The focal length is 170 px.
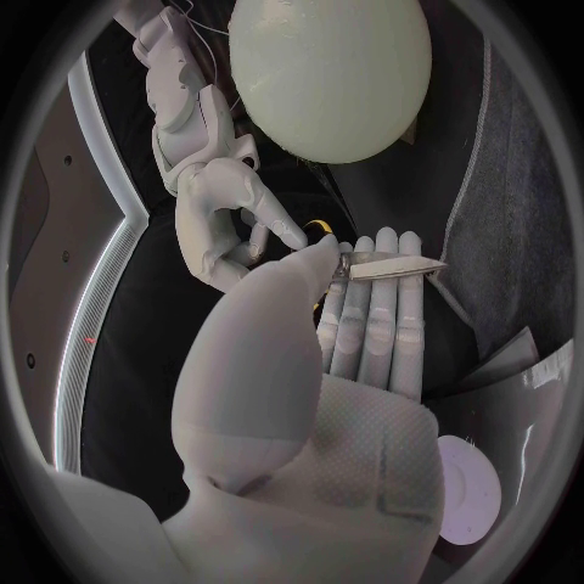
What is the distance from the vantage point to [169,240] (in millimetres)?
854

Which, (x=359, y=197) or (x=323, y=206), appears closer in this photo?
(x=359, y=197)

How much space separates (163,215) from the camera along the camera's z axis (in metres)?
1.024

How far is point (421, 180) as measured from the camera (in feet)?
0.363

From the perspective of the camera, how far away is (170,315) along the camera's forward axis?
1.971 feet

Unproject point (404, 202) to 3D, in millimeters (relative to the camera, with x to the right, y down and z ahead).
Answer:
(120, -77, 145)

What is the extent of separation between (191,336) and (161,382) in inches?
7.57

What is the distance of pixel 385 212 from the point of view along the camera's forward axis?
190 millimetres

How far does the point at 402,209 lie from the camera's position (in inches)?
5.98

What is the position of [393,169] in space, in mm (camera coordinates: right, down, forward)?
(116, -113, 151)

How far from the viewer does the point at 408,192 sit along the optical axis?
0.442 ft

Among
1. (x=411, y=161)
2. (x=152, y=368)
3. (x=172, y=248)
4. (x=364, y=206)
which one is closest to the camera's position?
(x=411, y=161)

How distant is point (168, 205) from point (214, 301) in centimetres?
91.7

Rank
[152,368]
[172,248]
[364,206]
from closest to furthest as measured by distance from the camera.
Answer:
1. [364,206]
2. [152,368]
3. [172,248]

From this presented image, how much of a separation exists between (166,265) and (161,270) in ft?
0.116

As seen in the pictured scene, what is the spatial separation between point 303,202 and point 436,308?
84.1 centimetres

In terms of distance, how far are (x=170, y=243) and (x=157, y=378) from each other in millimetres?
661

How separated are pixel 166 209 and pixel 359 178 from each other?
1388mm

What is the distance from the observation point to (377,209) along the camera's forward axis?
0.685 feet

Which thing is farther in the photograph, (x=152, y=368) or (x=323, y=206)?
(x=323, y=206)

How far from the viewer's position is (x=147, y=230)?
38.37 inches

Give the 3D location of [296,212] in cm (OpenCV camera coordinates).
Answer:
(1.5, -32.8, 81.5)

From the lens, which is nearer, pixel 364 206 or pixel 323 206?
pixel 364 206
